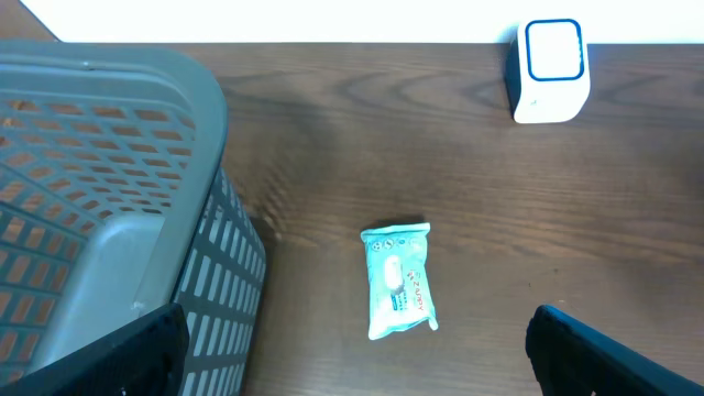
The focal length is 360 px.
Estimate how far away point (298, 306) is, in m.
0.432
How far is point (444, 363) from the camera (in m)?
0.397
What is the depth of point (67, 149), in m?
0.321
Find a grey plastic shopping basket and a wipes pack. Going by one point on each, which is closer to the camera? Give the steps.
Grey plastic shopping basket: at (128, 235), depth ≈ 46.0 cm
Wipes pack: at (402, 307), depth ≈ 39.2 cm
Compare the depths: 39.2 < 46.0
Closer to the camera: wipes pack
